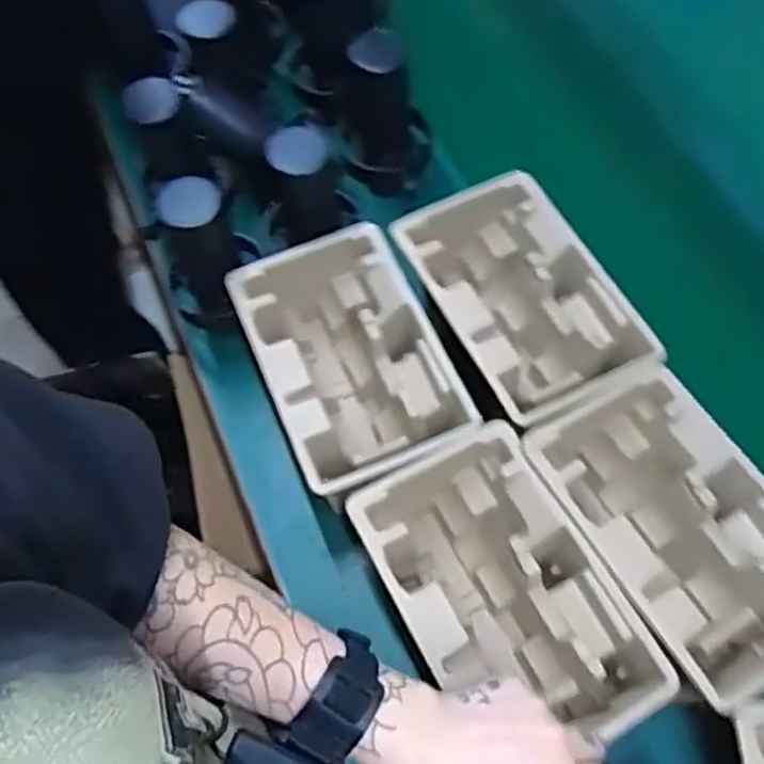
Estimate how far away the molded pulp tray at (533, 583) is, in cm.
57.5
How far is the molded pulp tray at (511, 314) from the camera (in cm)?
67.2
